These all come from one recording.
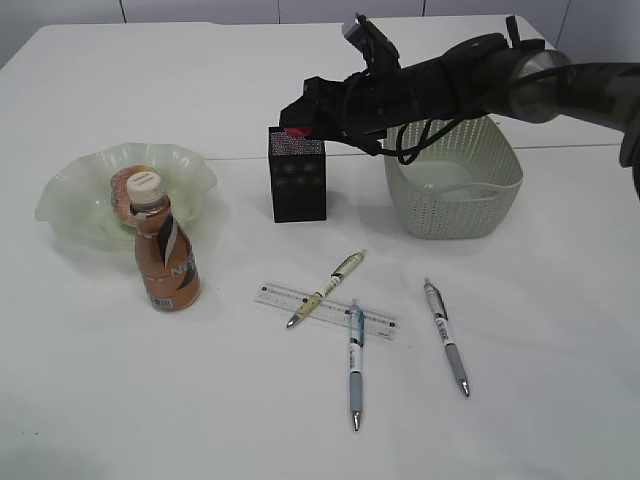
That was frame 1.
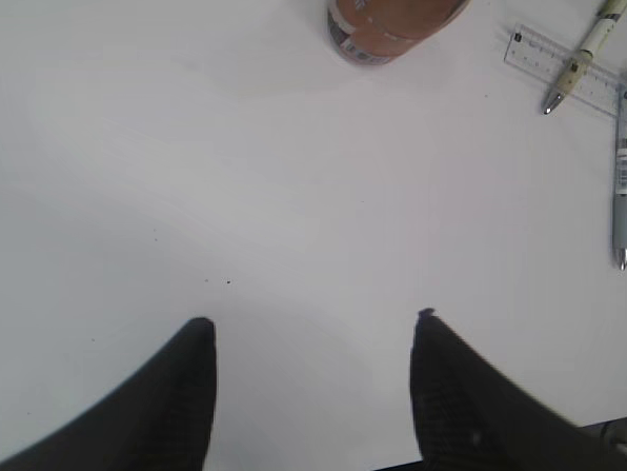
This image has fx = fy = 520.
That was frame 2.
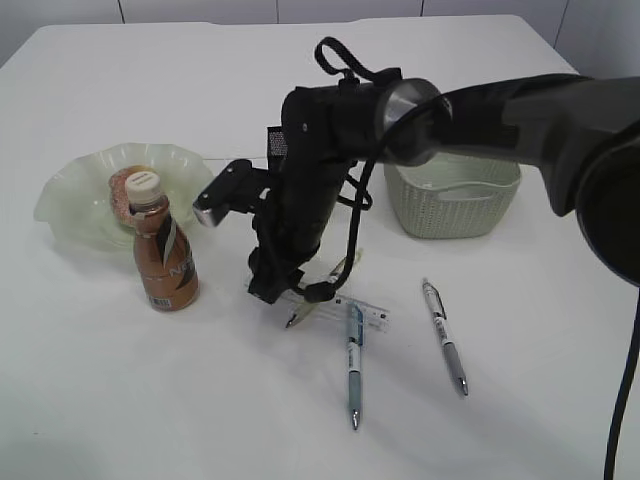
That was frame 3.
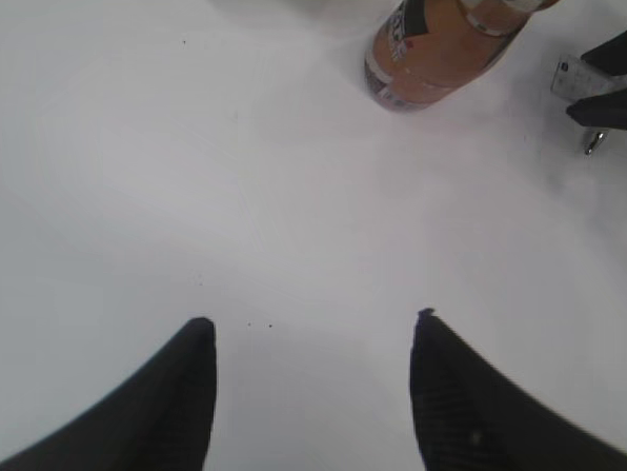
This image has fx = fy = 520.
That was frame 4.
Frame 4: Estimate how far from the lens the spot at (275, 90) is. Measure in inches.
I'd say 12.3 inches.

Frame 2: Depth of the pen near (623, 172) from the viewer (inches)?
It's about 15.0 inches away.

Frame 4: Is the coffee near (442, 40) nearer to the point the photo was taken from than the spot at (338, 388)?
Yes

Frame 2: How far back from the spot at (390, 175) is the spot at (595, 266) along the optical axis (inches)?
Looks like 2.0 inches.

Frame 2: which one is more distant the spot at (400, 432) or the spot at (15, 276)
I think the spot at (400, 432).

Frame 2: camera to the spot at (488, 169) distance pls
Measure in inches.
It's 13.9 inches away.

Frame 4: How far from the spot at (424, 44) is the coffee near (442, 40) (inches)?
I'd say 0.5 inches.

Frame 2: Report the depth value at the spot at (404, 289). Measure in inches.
About 13.3 inches.

